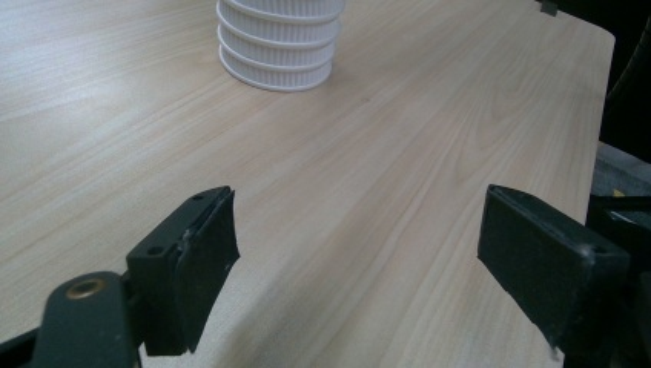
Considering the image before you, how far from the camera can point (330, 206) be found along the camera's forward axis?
16.5cm

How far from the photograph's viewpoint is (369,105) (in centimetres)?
22.4

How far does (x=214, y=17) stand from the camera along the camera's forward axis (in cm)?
26.1

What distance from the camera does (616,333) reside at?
0.205ft

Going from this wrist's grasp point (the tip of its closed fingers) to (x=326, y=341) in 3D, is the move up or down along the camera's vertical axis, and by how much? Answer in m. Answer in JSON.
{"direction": "down", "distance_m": 0.052}

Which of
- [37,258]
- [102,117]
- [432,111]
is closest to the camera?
[37,258]

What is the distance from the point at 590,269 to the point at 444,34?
31.4 centimetres

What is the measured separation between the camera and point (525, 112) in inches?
10.04

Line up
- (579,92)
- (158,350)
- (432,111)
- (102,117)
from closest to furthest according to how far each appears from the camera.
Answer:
1. (158,350)
2. (102,117)
3. (432,111)
4. (579,92)

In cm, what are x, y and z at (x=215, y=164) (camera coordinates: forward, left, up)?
(16.8, 5.6, 1.0)

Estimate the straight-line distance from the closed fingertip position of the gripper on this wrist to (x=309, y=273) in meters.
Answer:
0.044

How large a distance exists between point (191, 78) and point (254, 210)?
10.7cm

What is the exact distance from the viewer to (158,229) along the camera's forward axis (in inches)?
2.85

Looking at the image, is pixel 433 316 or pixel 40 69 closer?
pixel 433 316

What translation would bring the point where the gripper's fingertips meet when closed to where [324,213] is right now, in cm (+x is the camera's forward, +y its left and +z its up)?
(4.8, 1.0, -0.7)

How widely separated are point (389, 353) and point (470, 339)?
0.036 metres

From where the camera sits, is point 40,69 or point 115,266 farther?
point 40,69

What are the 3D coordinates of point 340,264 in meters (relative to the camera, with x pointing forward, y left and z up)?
(0.146, -0.006, -0.035)

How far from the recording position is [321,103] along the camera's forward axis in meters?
0.216

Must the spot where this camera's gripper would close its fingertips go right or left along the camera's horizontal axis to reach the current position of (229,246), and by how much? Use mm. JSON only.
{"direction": "left", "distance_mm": 36}

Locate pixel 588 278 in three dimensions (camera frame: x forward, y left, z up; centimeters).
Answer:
(6.1, -4.8, -1.7)

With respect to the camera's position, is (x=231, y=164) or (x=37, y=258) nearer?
(x=37, y=258)

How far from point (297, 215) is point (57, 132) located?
0.125 m

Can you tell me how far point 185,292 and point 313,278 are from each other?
78 millimetres

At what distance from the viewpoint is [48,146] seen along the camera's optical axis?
157 millimetres

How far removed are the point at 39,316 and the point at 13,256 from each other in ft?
0.092

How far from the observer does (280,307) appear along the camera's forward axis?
0.130 meters
